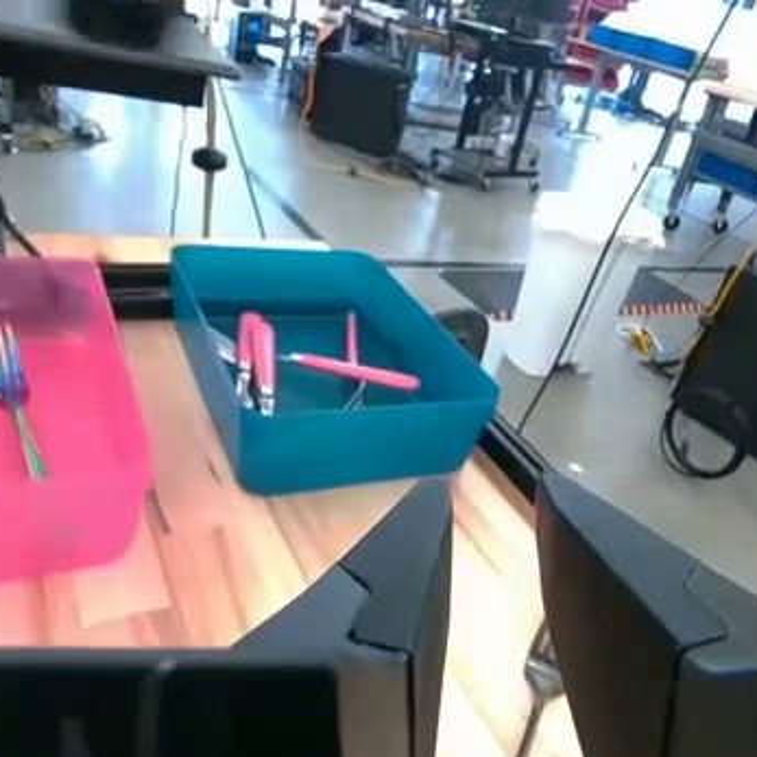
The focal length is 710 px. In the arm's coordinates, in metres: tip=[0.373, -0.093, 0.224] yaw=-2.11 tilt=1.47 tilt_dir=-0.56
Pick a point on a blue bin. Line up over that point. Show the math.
Blue bin: at (319, 448)
Going straight down, the gripper lands: below the image
Gap right in the image ≈ -0.042 m
Gap up in the image ≈ 0.283 m
Image right, in the arm's axes = (cos(yaw), sin(yaw)) = (cos(-2.11), sin(-2.11)) = (-0.513, -0.858)
Image up, in the arm's axes = (-sin(yaw), cos(yaw)) = (0.858, -0.513)
Move = gap right * image right + gap up * image up = -0.042 * (-0.513, -0.858) + 0.283 * (0.858, -0.513) = (0.264, -0.109) m
Target = tip + move = (0.373, -0.093) + (0.264, -0.109) = (0.637, -0.202) m
Distance to move = sqrt(0.264^2 + (-0.109)^2) = 0.286 m
Lined up before the move (within 0.02 m)? 0.286 >= 0.02, so no
